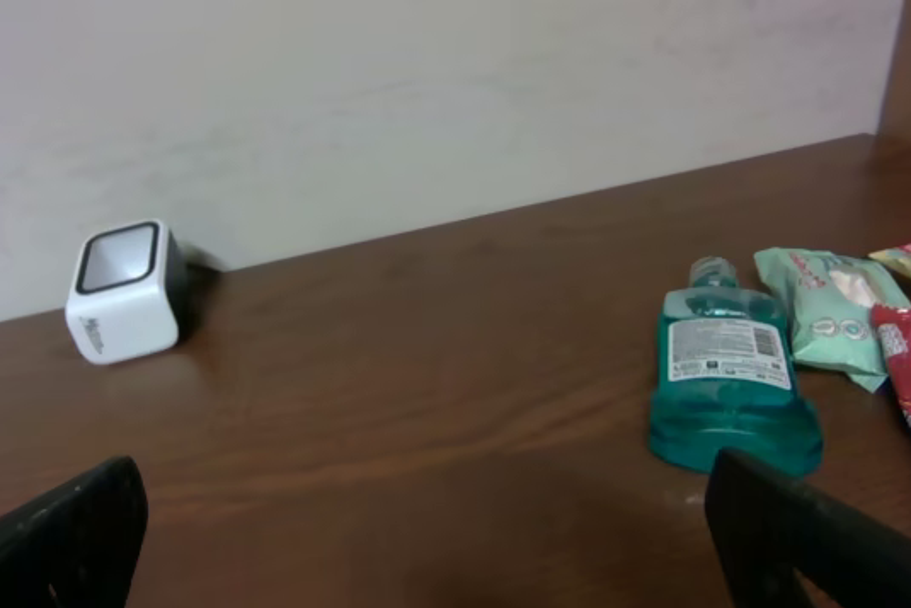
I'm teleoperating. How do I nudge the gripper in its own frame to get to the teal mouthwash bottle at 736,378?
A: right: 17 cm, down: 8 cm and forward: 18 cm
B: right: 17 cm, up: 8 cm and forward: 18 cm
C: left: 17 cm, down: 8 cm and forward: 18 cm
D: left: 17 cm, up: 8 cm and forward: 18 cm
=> A
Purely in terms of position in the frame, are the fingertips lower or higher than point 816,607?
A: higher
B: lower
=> A
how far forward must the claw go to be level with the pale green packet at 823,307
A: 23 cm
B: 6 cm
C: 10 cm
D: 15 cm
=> A
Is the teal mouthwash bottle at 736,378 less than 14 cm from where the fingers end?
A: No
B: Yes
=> A
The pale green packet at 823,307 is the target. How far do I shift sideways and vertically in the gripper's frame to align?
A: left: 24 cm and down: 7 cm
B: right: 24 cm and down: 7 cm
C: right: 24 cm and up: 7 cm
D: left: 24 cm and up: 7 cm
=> B
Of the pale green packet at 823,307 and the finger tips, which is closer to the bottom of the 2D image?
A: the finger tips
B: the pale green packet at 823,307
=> A
